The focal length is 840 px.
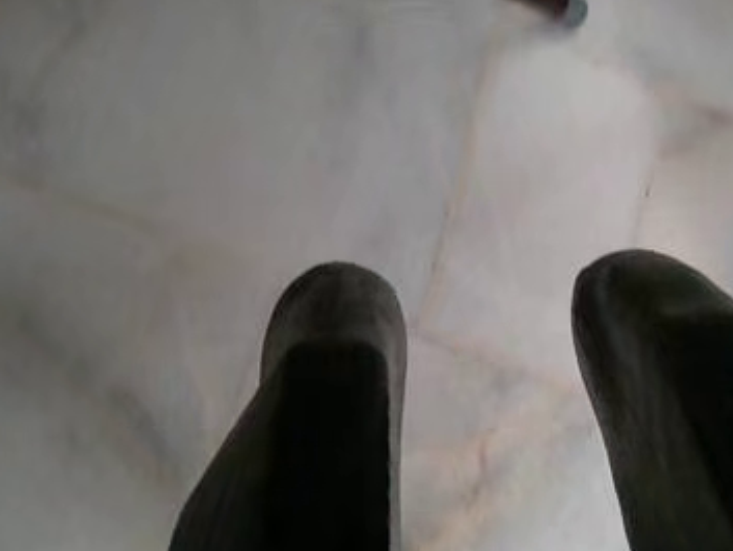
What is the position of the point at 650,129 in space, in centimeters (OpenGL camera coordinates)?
(23.0, 11.7, -66.9)

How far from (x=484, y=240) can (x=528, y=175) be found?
63mm

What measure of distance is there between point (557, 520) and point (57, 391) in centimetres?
39.0

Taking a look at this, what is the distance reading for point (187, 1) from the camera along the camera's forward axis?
2.239ft

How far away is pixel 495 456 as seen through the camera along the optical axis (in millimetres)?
638

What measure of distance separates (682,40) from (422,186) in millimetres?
249

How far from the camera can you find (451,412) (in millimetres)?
643

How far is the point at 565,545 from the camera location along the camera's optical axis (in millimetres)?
629

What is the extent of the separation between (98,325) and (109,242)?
0.212 ft

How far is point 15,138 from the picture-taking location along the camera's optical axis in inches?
26.34

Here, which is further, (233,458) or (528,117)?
(528,117)

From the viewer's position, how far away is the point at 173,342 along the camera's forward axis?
649mm

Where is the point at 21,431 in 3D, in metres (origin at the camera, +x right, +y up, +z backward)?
(-0.260, -0.117, -0.643)

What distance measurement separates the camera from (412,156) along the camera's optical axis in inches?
26.24

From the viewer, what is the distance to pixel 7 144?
66.8 centimetres

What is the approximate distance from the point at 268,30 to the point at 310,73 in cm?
5.0

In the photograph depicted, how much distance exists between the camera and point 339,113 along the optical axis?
26.42 inches

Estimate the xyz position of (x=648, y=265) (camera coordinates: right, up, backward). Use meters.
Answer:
(0.033, 0.001, -0.097)

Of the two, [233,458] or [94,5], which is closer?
[233,458]

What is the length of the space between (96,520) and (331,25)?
1.392 ft
